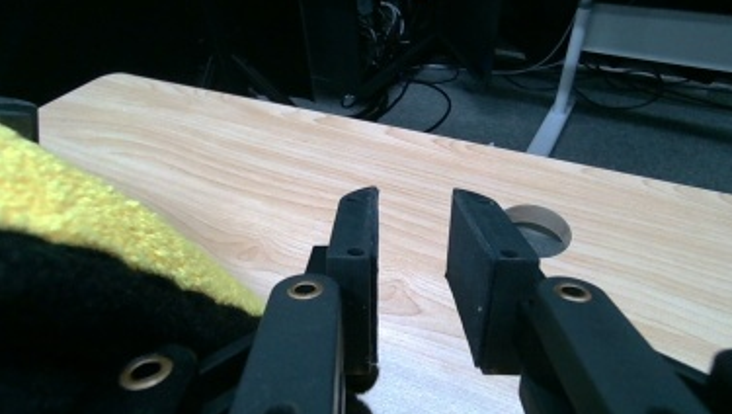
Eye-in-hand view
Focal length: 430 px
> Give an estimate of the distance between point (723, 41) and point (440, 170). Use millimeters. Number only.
1281
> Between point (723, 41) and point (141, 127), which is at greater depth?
point (723, 41)
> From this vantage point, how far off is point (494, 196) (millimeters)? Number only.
310
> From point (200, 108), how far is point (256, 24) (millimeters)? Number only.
1128
